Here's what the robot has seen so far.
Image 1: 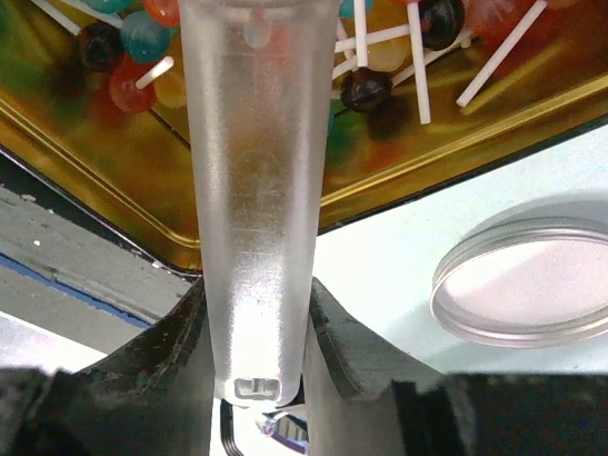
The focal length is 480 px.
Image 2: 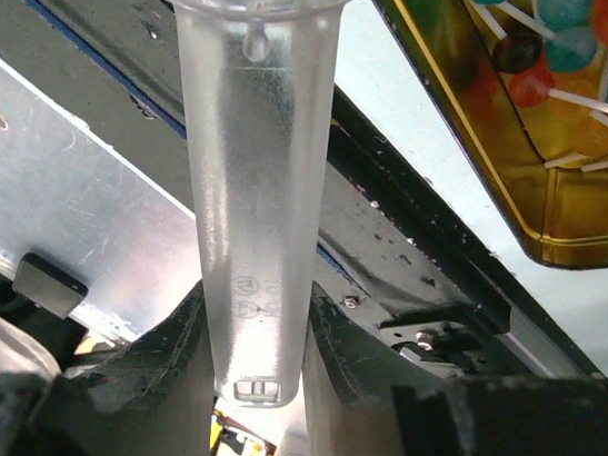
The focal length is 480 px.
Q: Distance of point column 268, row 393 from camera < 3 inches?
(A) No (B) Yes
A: (A) No
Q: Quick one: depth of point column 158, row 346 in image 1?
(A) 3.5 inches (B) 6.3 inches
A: (A) 3.5 inches
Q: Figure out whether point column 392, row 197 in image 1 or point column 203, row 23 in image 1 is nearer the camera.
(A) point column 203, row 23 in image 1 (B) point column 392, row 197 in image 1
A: (A) point column 203, row 23 in image 1
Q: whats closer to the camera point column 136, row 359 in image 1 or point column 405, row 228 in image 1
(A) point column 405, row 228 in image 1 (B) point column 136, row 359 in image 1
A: (B) point column 136, row 359 in image 1
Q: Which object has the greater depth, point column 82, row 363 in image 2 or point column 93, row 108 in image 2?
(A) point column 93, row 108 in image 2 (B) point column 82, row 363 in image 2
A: (B) point column 82, row 363 in image 2
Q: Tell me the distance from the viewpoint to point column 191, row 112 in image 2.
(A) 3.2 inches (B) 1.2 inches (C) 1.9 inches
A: (A) 3.2 inches
